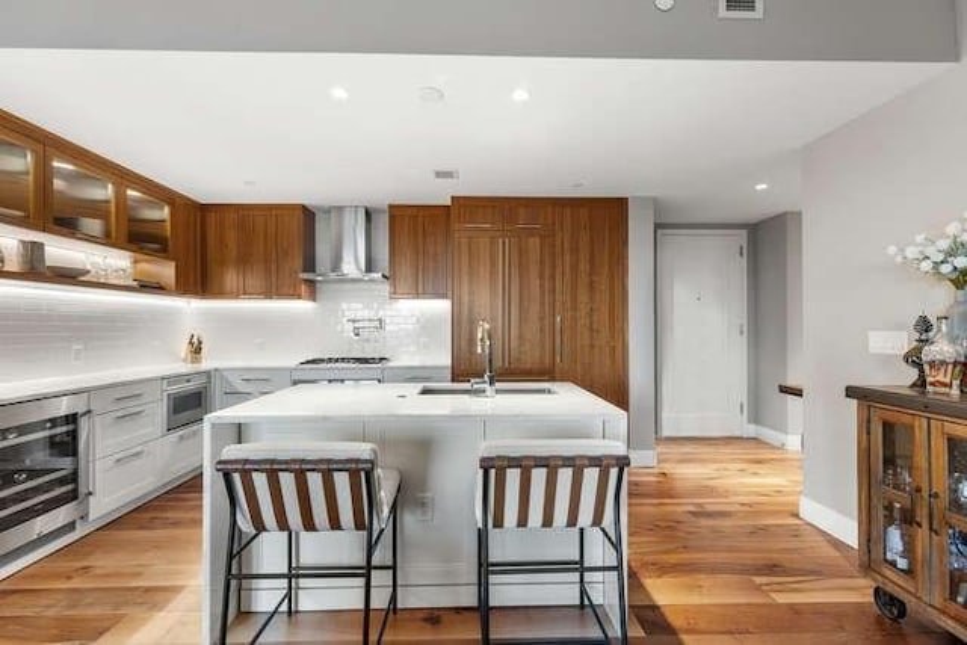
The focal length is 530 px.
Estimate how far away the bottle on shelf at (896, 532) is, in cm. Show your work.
Endpoints: (895, 502), (897, 569)
Real size ≈ 27.8 cm
Apparent size = sqrt((897 - 895)^2 + (569 - 502)^2) = 67 px
Distance from the camera = focal length * real size / apparent size = 530 * 27.8 / 67 = 219.9 cm
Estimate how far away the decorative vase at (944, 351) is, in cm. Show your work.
Endpoints: (944, 317), (944, 392)
Real size ≈ 30.2 cm
Apparent size = 392 - 317 = 75 px
Distance from the camera = focal length * real size / apparent size = 530 * 30.2 / 75 = 213.4 cm
